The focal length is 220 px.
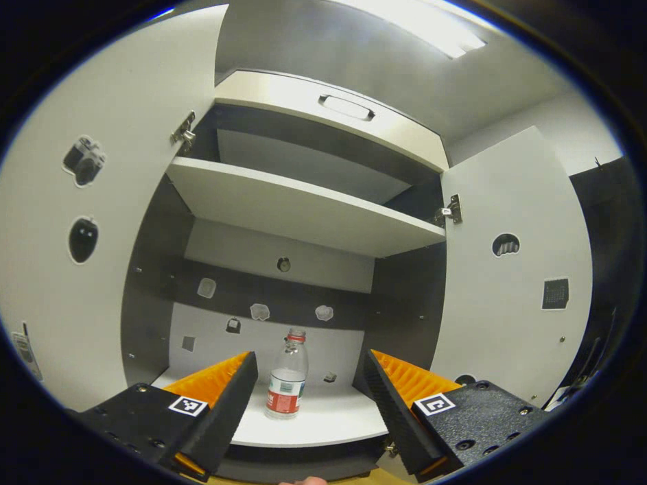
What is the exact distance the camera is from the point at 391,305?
46.2 cm

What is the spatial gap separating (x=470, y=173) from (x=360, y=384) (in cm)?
60.0

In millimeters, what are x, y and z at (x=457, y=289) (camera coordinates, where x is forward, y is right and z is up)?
(292, 212, -82)

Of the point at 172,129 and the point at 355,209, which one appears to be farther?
the point at 355,209

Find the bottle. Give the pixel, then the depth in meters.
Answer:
(287,376), 0.285 meters

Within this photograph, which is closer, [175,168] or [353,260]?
[175,168]

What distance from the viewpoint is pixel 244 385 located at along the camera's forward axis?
102 millimetres

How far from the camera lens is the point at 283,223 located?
0.425m

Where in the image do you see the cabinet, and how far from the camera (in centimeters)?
[313,215], 37.0 centimeters

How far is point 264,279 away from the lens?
486mm

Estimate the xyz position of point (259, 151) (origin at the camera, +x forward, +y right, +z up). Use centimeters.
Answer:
(42.3, -13.7, 22.3)

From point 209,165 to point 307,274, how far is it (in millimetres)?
360

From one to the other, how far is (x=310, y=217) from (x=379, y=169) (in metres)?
0.198

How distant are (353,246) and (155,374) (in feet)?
1.806

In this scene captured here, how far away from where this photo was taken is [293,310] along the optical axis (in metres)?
0.487

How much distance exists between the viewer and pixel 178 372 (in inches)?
13.80

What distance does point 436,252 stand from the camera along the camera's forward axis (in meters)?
0.372

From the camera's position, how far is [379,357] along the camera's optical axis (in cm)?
12.7
